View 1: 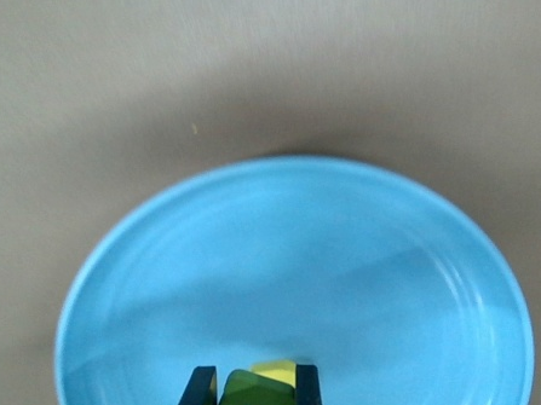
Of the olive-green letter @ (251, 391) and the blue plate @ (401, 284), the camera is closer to the olive-green letter.
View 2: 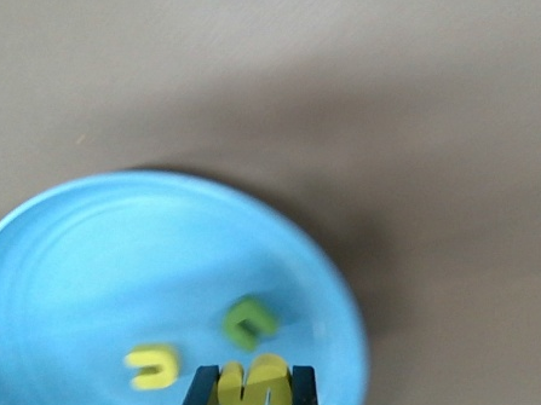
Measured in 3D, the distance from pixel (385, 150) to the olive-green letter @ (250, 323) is 4 in.
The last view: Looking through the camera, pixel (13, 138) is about 9 in away.
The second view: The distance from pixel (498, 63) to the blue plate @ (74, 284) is 9 in.
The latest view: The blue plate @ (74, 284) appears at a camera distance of 9 in.
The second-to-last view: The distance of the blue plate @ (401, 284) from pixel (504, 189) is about 2 in.
